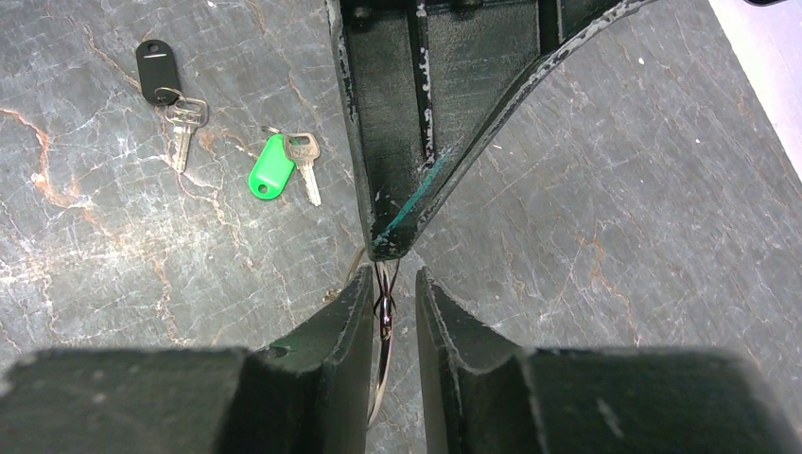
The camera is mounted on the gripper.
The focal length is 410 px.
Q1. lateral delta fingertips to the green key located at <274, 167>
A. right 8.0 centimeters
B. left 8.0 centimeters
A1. B

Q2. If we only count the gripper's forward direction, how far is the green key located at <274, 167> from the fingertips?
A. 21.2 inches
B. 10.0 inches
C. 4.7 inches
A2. C

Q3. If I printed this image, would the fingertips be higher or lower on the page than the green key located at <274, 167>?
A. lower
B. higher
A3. A

